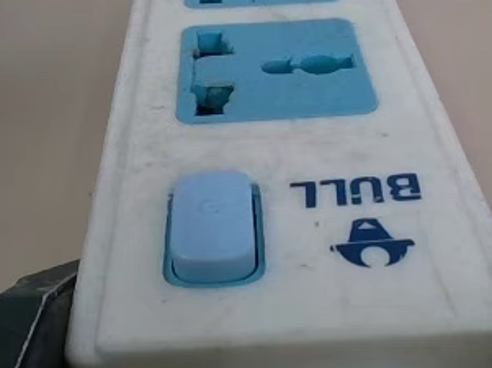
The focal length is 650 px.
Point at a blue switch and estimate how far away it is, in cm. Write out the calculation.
Position in the image: (214, 246)
Edges: (169, 228), (257, 228)
Size in pixels = 257 - 169 = 88 px
True size ≈ 1.1 cm
Distance from the camera = focal length × true size / size in pixels = 650 × 1.1 / 88 = 8.1 cm
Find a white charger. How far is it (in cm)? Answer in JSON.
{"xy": [298, 278], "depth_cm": 7.7}
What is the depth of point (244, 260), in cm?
7.6
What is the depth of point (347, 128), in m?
0.097
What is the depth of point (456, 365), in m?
0.075
